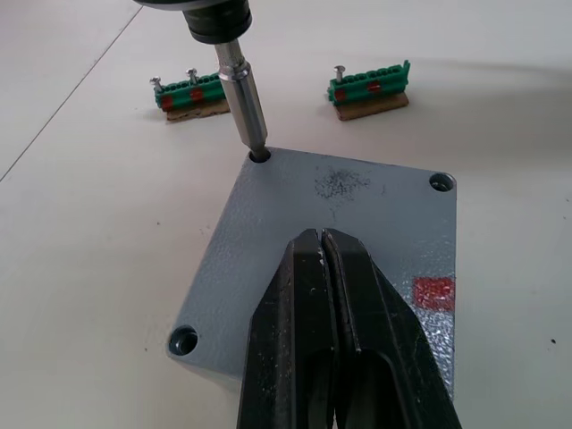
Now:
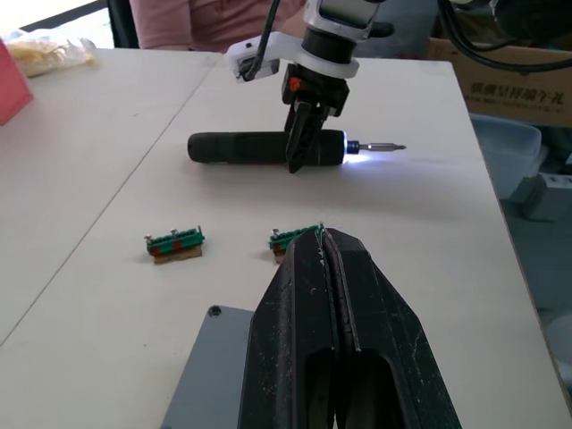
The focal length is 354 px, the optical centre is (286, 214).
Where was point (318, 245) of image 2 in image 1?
on the gripper
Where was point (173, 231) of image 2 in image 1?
[191, 73]
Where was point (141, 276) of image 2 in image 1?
[151, 138]
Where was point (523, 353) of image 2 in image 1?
out of view
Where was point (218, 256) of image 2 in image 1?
hidden
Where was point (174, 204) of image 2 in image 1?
[191, 52]
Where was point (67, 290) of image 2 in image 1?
[56, 156]
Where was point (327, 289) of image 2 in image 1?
on the gripper
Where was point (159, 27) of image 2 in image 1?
out of view
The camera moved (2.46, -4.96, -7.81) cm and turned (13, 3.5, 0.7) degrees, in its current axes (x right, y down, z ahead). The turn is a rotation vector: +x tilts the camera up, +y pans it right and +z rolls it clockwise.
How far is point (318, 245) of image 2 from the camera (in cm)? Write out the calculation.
Same point in image 1: it moves with the camera, so can't triangulate
Depth by eye ≈ 8.3 cm
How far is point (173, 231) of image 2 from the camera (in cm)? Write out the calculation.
Same point in image 1: (191, 73)
Lens distortion: small
Corrected for the turn = (191, 73) rotated by (-13, -3.5, -0.7) degrees = (173, 159)
Parallax in y = 159 - 231 = -72 px
Pixels from centre = 159 - 214 = -55 px
Depth = (focal length * move down - pixels from centre * move ahead) / parallax = (354 * (-4.96) - (-55) * (-7.81)) / (-72) = (-1755.84 - 429.55) / (-72) = -2185.39 / (-72) = 30.4 cm
